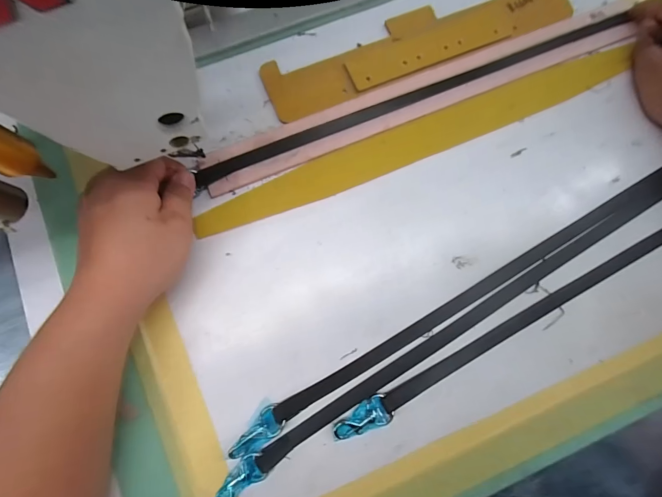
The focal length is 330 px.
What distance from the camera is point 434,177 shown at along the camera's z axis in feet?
1.000

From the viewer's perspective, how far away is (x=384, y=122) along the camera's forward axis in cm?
31.2

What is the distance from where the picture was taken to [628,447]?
0.890 ft

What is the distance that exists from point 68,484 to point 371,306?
0.235 meters

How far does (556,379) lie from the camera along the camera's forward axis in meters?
0.274

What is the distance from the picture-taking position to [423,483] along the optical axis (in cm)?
25.7

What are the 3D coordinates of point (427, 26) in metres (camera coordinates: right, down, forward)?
(0.097, -0.224, 0.331)

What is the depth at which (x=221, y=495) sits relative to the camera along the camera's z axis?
251mm

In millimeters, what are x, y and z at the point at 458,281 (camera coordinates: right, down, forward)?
(111, 29, 287)

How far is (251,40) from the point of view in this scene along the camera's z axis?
32.5 cm

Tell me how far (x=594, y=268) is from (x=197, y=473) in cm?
37.4

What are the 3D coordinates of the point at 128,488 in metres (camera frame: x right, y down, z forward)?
(-0.156, 0.184, 0.252)

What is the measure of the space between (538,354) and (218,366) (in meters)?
0.270

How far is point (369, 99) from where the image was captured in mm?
312

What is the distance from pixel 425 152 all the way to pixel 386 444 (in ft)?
0.842

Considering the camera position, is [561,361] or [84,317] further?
[561,361]

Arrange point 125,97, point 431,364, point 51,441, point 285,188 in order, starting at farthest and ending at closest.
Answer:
point 285,188, point 431,364, point 51,441, point 125,97

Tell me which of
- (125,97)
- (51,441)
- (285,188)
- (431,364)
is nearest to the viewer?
(125,97)

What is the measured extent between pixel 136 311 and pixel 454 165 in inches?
11.43

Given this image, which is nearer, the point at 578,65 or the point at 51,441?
the point at 51,441

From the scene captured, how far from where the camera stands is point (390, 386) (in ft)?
0.891

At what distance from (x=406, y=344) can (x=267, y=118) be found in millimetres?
244

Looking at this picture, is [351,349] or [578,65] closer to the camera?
[351,349]
